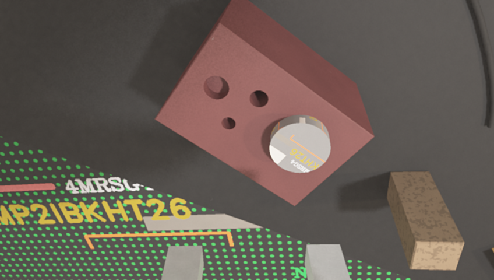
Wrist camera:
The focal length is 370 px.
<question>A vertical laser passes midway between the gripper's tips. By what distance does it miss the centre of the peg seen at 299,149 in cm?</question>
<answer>2 centimeters</answer>
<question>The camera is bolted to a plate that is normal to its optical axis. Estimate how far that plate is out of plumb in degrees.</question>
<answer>56 degrees</answer>
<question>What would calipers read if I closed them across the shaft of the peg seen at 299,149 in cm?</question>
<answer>3 centimeters</answer>
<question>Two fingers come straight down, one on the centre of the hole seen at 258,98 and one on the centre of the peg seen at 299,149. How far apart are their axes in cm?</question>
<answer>3 centimeters</answer>
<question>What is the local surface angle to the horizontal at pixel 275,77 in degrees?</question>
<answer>0 degrees</answer>
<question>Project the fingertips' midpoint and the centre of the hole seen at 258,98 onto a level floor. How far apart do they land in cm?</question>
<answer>3 centimeters</answer>
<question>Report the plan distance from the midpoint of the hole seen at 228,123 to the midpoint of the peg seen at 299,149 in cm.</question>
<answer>4 centimeters</answer>
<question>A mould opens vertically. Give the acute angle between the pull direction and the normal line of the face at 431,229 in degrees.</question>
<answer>90 degrees</answer>
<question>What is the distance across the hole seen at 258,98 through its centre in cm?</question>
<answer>1 centimeter</answer>
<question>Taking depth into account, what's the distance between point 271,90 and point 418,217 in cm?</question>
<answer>13 centimeters</answer>
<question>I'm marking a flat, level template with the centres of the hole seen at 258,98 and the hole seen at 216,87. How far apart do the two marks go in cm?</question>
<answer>2 centimeters</answer>
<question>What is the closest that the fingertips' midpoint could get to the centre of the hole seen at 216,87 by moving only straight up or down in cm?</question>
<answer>5 centimeters</answer>
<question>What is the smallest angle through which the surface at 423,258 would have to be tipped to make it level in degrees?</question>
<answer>0 degrees</answer>
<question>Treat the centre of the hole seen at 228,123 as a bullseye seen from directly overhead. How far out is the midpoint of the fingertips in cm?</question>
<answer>3 centimeters</answer>
